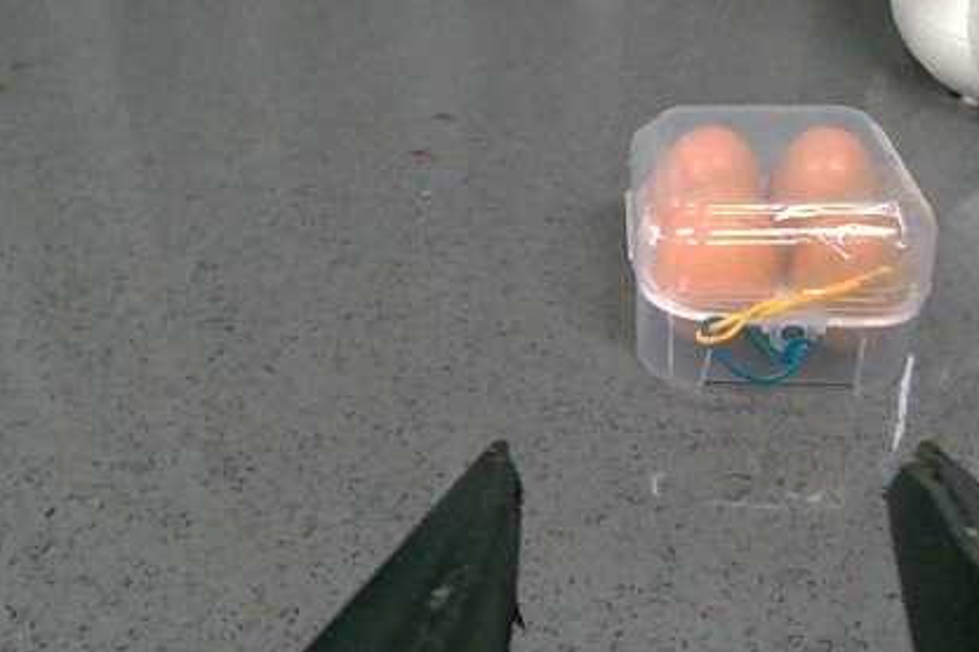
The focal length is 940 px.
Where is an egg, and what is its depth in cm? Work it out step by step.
Pixel: (824, 163)
Endpoints: (777, 164), (874, 164)
Span in pixels = 874 - 777 = 97 px
Real span: about 3.5 cm
Depth = focal length * real span / span in pixels = 940 * 3.5 / 97 = 33.9 cm
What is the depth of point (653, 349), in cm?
32.2
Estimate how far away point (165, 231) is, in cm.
39.4
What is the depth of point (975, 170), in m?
0.48
